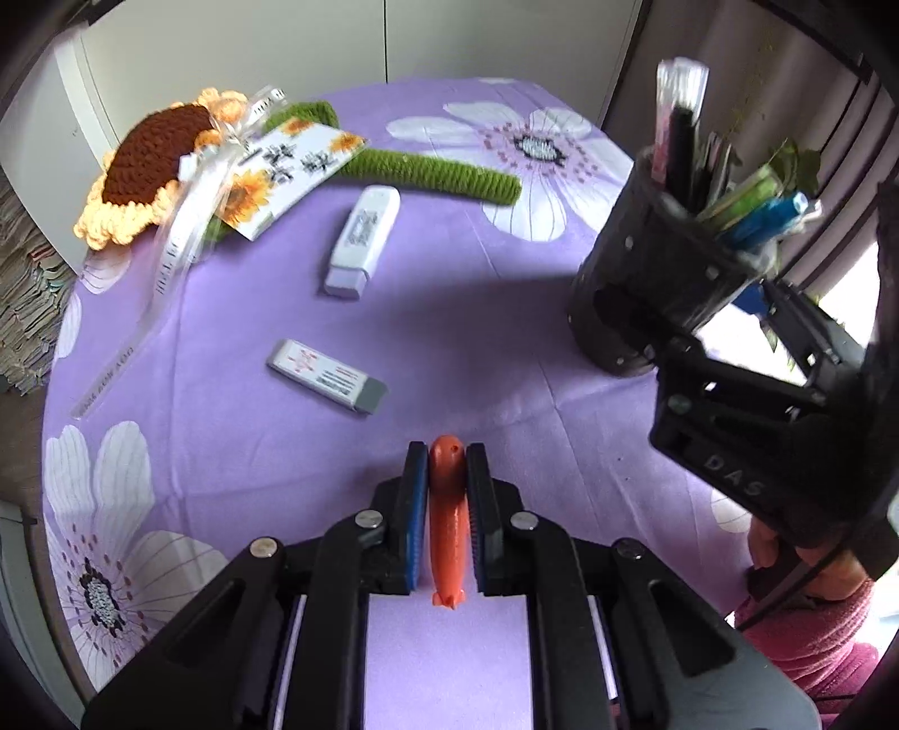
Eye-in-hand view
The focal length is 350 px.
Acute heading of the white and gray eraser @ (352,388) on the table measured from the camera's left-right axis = 24 degrees
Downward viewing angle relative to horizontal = 65 degrees
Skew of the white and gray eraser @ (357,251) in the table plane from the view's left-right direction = 79 degrees
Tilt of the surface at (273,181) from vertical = 83 degrees
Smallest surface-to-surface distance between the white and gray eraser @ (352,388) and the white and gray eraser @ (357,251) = 33 mm
